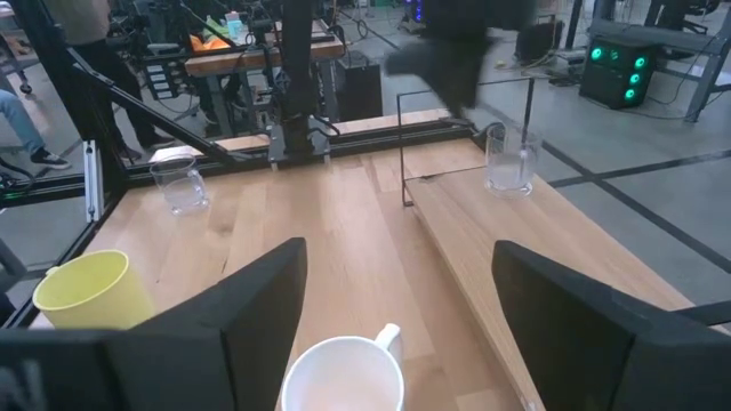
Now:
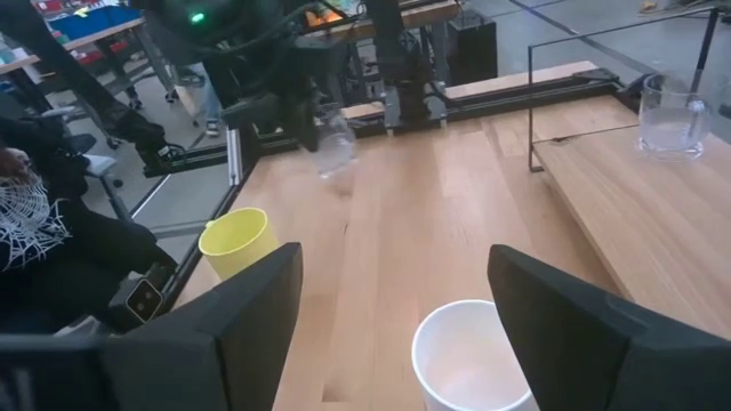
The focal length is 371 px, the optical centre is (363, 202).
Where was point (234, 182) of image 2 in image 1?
[93, 217]
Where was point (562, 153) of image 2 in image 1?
[429, 190]
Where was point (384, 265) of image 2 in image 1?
hidden
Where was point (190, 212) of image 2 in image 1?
[31, 254]
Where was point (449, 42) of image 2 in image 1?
[337, 79]
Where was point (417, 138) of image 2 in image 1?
[301, 173]
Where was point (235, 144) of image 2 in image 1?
[96, 174]
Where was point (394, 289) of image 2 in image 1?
hidden
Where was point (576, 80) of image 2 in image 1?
[441, 124]
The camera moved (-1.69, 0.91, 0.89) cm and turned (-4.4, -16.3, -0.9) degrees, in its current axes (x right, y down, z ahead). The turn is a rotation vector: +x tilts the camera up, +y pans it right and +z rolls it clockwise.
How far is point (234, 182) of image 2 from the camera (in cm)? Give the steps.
Match in image 1: (93, 217)
Lens distortion: small
Corrected for the turn = (93, 217) rotated by (4.4, 16.3, 0.9) degrees = (230, 185)
Disparity in x = 230 - 234 = -4 px, too small to triangulate
Estimated depth ~ 73.0 cm
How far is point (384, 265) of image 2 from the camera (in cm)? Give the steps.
Match in image 1: hidden, so can't triangulate
Estimated depth ~ 46.4 cm
